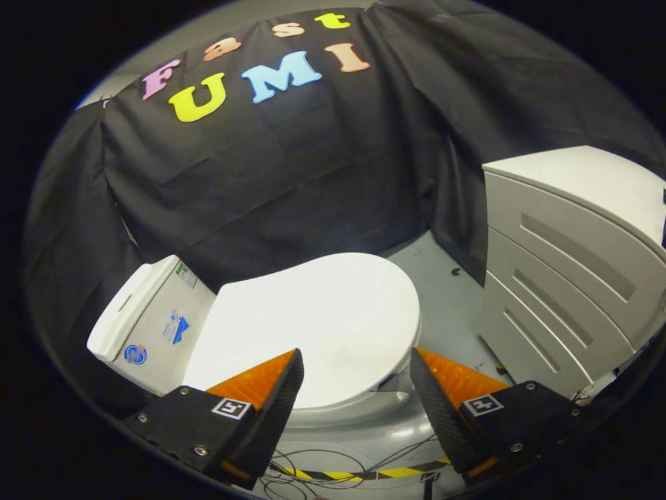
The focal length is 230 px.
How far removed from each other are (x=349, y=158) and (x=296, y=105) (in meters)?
0.43

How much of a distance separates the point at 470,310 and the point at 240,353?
0.74m

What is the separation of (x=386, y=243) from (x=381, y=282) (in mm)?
951

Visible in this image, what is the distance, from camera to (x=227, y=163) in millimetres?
961

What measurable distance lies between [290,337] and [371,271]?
0.18 m

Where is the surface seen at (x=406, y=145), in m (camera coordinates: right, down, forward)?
(0.371, -0.646, 1.052)

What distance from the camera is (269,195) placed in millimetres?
1053

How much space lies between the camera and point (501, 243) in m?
0.30

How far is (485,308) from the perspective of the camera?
43.1 cm

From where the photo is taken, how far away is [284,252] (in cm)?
116.8

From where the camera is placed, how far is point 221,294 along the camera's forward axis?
0.49 m

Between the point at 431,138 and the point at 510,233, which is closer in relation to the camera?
the point at 510,233

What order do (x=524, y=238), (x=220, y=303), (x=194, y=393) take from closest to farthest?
(x=194, y=393)
(x=524, y=238)
(x=220, y=303)

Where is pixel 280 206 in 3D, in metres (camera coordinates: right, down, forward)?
(-0.260, -0.243, 1.080)

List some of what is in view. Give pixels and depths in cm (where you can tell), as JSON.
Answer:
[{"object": "yellow-black striped tape", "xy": [360, 476]}, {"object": "grey floor", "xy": [447, 305], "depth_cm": 73.7}, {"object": "white cabinet", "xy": [574, 278]}, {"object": "white cistern", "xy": [149, 323]}]

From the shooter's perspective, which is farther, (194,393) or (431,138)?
(431,138)

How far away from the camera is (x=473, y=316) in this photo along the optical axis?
652 mm

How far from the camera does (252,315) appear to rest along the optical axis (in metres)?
0.39
